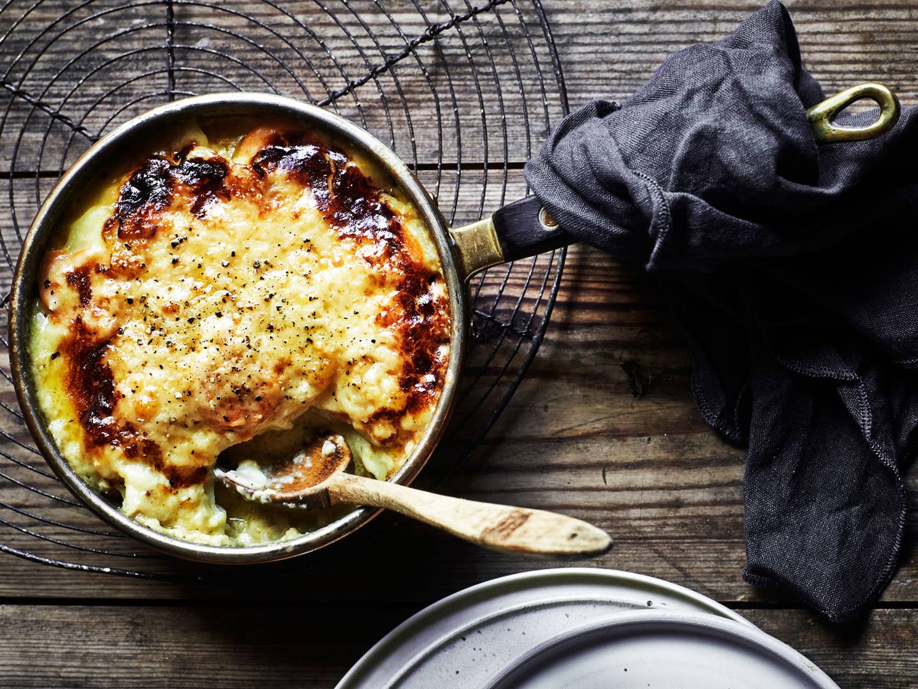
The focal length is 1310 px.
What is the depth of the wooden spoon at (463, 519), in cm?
53.2
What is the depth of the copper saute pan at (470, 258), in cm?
58.4
